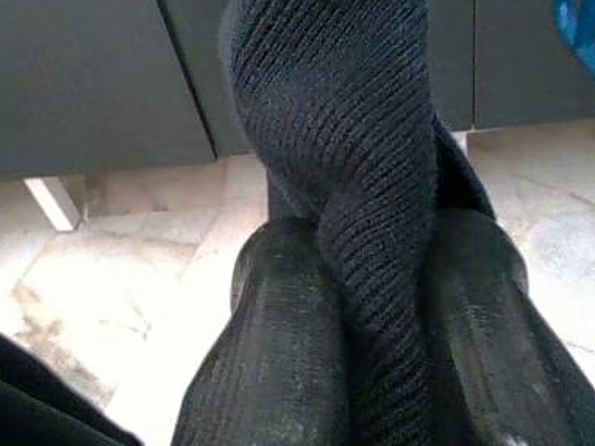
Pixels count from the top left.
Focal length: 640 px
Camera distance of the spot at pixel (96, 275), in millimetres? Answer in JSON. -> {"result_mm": 1110}
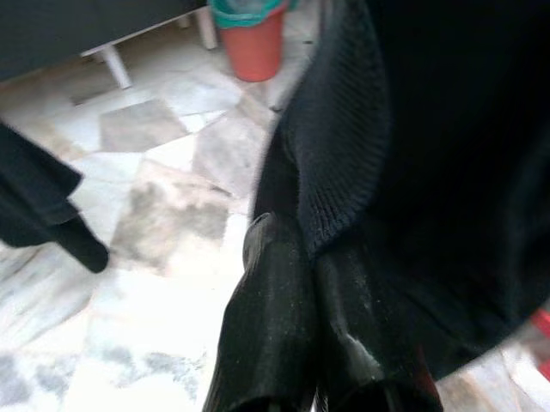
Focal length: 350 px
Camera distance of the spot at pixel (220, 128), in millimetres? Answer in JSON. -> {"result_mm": 1139}
